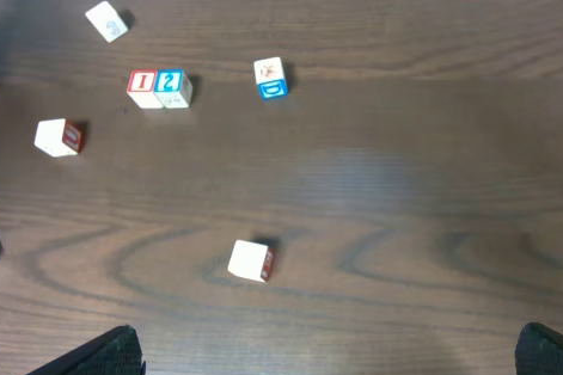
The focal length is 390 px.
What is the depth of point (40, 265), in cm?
39.9
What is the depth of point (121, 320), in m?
0.37
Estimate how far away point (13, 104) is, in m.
0.47
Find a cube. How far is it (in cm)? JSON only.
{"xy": [250, 264], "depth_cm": 35.2}
